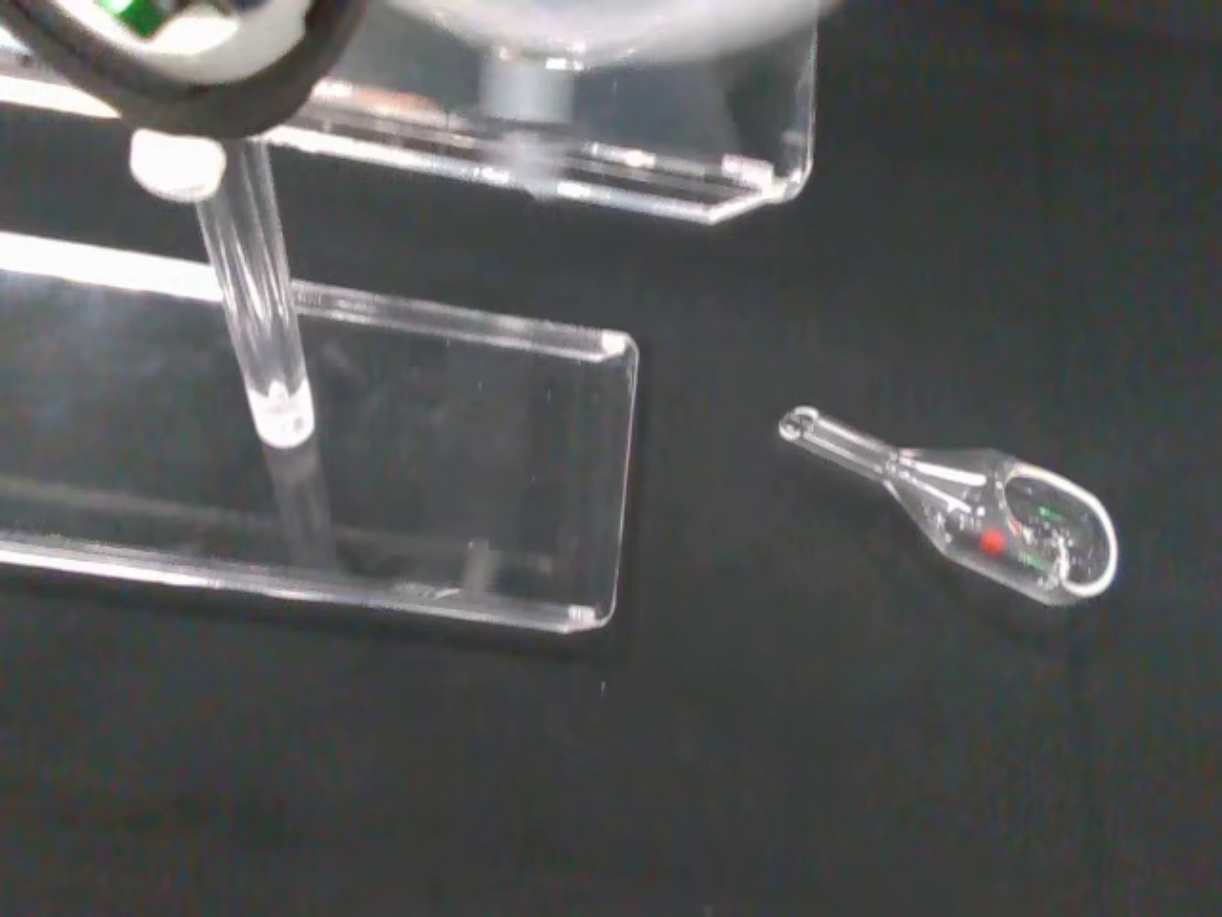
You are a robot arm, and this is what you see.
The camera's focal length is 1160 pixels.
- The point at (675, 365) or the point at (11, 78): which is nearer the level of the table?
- The one that's lower is the point at (675, 365).
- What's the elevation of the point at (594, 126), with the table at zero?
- Relative to the table, the height of the point at (594, 126) is 7.4 inches.
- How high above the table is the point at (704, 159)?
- Measured up from the table, the point at (704, 159) is at 7.4 inches.
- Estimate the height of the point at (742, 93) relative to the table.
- Measured up from the table, the point at (742, 93) is at 7.4 inches.
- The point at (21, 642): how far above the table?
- The point at (21, 642) is 0.0 inches above the table.
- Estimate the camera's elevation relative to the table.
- The lens's height over the table is 12.5 inches.
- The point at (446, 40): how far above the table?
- Relative to the table, the height of the point at (446, 40) is 7.4 inches.
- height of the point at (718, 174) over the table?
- The point at (718, 174) is 7.4 inches above the table.
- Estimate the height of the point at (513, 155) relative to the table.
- The point at (513, 155) is 7.3 inches above the table.
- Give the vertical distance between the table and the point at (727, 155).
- Relative to the table, the height of the point at (727, 155) is 7.4 inches.
